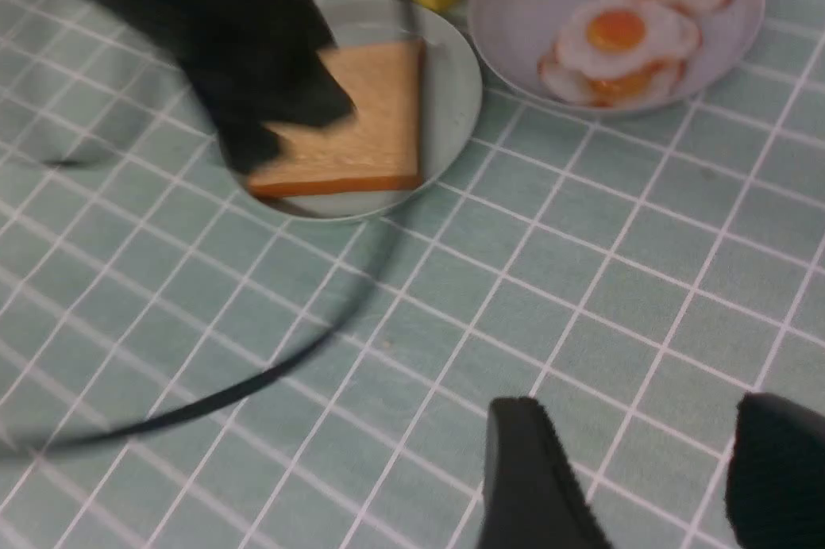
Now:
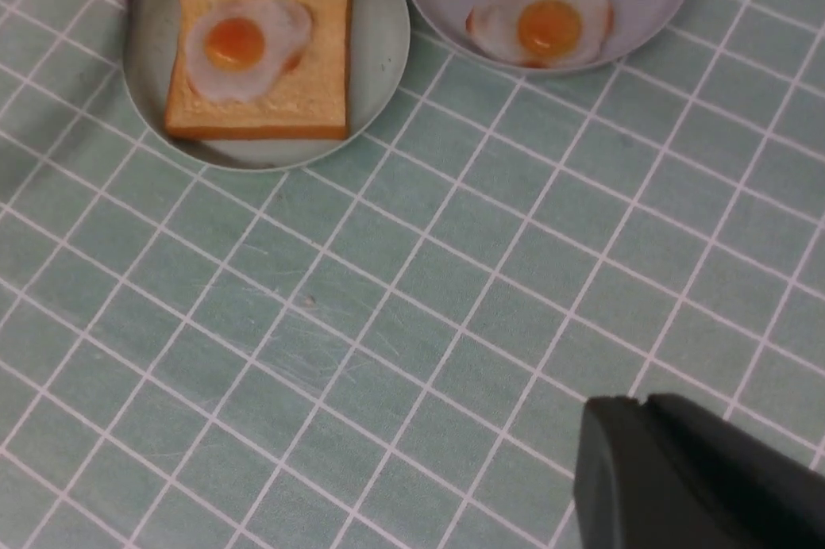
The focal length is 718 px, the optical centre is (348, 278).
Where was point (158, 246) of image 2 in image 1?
[241, 297]
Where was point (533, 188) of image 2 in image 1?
[615, 224]
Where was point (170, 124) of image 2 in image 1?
[253, 182]
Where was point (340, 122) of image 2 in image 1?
[413, 171]
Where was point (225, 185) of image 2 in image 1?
[304, 238]
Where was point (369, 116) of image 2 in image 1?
[442, 165]
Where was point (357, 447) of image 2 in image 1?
[441, 494]
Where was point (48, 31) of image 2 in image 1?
[149, 112]
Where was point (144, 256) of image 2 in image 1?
[227, 308]
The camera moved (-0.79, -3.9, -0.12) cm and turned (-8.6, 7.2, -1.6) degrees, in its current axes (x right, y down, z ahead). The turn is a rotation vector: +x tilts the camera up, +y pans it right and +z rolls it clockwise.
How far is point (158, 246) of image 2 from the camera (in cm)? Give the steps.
Same point in image 1: (241, 297)
Lens distortion: small
Without the rotation = (241, 297) rotated by (8.6, -7.2, 1.6) degrees = (146, 183)
Parallax in y = 183 - 246 = -63 px
Pixels from centre = 183 - 278 = -95 px
Depth = (focal length * move down - pixels from centre * move ahead) / parallax = (718 * (-3.9) - (-95) * (-0.12)) / (-63) = (-2800.2 - 11.4) / (-63) = -2811.6 / (-63) = 44.6 cm
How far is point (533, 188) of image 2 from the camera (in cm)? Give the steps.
Same point in image 1: (615, 224)
Lens distortion: small
Without the rotation = (615, 224) rotated by (8.6, -7.2, 1.6) degrees = (524, 124)
Parallax in y = 124 - 188 = -64 px
Pixels from centre = 124 - 278 = -154 px
Depth = (focal length * move down - pixels from centre * move ahead) / parallax = (718 * (-3.9) - (-154) * (-0.12)) / (-64) = (-2800.2 - 18.48) / (-64) = -2818.68 / (-64) = 44.0 cm
